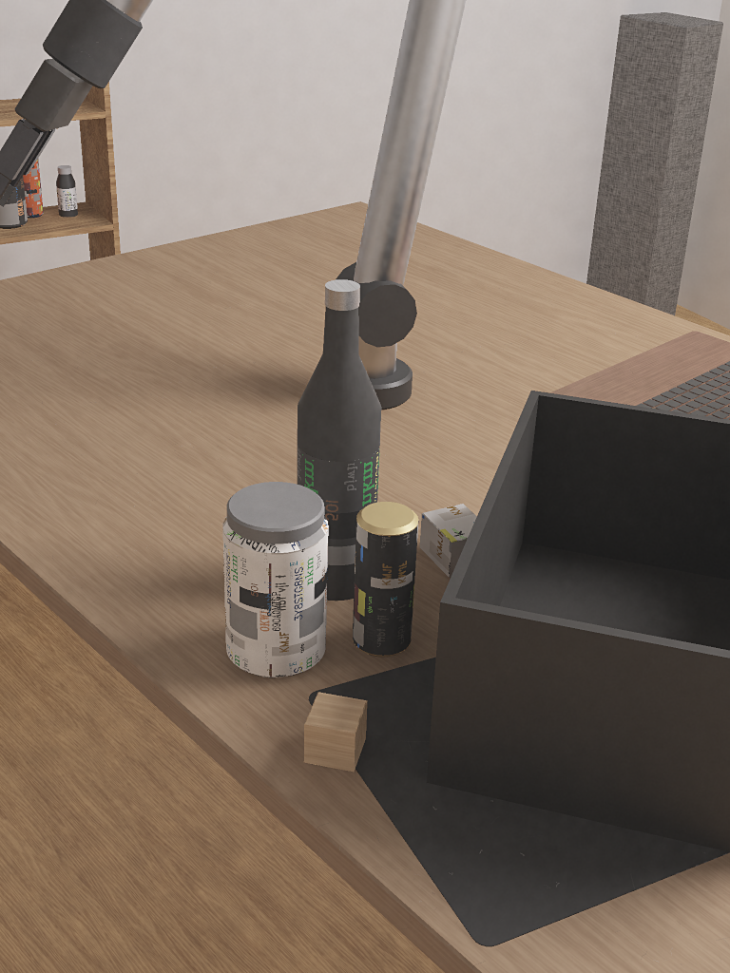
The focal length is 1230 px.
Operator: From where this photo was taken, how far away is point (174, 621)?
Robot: 1.13 metres
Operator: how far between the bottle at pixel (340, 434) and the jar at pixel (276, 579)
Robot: 0.15 metres
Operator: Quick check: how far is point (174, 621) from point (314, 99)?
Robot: 2.63 metres
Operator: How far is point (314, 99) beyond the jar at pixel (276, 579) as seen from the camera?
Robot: 2.46 metres
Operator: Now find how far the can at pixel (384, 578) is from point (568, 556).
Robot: 0.27 metres
